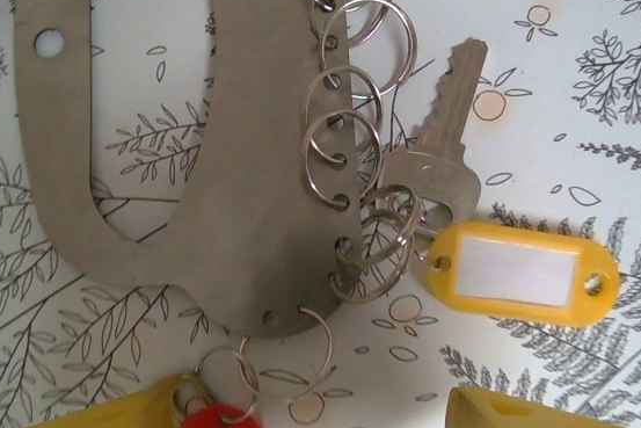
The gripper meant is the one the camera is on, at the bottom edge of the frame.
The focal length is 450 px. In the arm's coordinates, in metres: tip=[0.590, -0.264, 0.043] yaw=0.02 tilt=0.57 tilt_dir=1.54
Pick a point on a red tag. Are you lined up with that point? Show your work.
Red tag: pixel (205, 423)
Spot straight below the gripper: (307, 393)
Gap right in the picture ≈ -0.024 m
Gap up in the picture ≈ -0.007 m
Picture right, in the arm's axes = (cos(yaw), sin(yaw)) = (cos(0.02), sin(0.02)) = (1.000, 0.020)
Picture up, in the arm's axes = (-sin(yaw), cos(yaw)) = (-0.020, 1.000)
Move = gap right * picture right + gap up * picture up = -0.024 * (1.000, 0.020) + (-0.007) * (-0.020, 1.000) = (-0.024, -0.007) m
Goal = tip + move = (0.590, -0.264) + (-0.024, -0.007) = (0.566, -0.271) m
Length of the move = sqrt((-0.024)^2 + (-0.007)^2) = 0.025 m
Lined up (within 0.02 m)? 0.025 >= 0.02, so no
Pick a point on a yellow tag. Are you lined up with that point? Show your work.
Yellow tag: pixel (501, 271)
Spot straight below the gripper: (307, 393)
Gap right in the picture ≈ 0.048 m
Gap up in the picture ≈ 0.028 m
Picture right, in the arm's axes = (cos(yaw), sin(yaw)) = (cos(0.02), sin(0.02)) = (1.000, 0.020)
Picture up, in the arm's axes = (-sin(yaw), cos(yaw)) = (-0.020, 1.000)
Move = gap right * picture right + gap up * picture up = 0.048 * (1.000, 0.020) + 0.028 * (-0.020, 1.000) = (0.047, 0.029) m
Goal = tip + move = (0.590, -0.264) + (0.047, 0.029) = (0.637, -0.235) m
Length of the move = sqrt(0.047^2 + 0.029^2) = 0.055 m
Lined up (within 0.02 m)? 0.055 >= 0.02, so no
